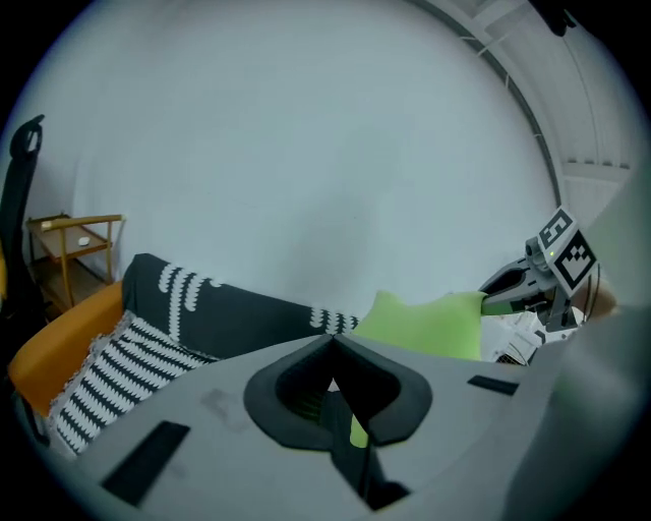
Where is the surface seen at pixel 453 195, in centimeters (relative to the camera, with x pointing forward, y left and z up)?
(53.1, -54.1, 28.8)

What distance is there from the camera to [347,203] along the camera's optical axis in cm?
48.3

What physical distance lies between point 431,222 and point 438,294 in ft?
1.241

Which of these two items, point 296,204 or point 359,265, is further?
point 359,265

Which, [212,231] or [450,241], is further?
[450,241]

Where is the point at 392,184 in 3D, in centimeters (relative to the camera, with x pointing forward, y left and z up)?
(48.5, -22.3, 27.2)

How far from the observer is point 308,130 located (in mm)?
397

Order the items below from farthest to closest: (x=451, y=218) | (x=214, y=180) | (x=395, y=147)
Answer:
(x=451, y=218) → (x=395, y=147) → (x=214, y=180)

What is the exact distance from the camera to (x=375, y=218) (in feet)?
1.682

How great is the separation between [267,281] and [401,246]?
51.4cm

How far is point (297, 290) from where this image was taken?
544mm

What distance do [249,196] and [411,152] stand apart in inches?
23.22

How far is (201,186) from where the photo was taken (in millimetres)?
392

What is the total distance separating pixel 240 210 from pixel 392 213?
1.687ft

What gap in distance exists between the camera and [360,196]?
1.585 feet

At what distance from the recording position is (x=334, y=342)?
0.327 feet

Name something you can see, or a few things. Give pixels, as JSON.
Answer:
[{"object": "green pillow", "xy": [427, 320]}]

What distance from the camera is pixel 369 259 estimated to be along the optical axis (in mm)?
555
